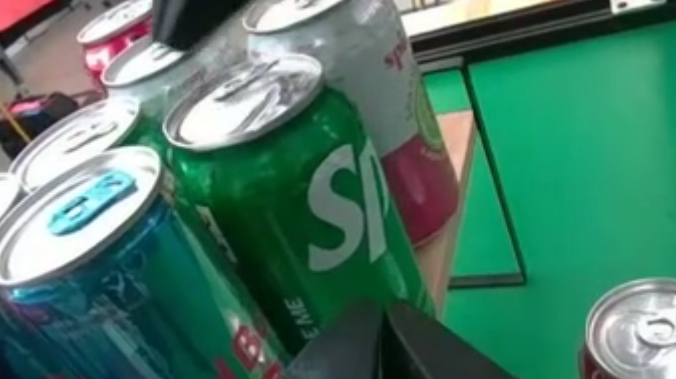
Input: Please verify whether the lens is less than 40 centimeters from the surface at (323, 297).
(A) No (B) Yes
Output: B
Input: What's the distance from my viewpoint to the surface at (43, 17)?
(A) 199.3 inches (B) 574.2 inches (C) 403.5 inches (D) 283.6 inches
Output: A
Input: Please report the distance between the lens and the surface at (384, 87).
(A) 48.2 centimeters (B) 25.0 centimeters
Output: B
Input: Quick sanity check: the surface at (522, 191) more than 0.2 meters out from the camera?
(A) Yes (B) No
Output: A
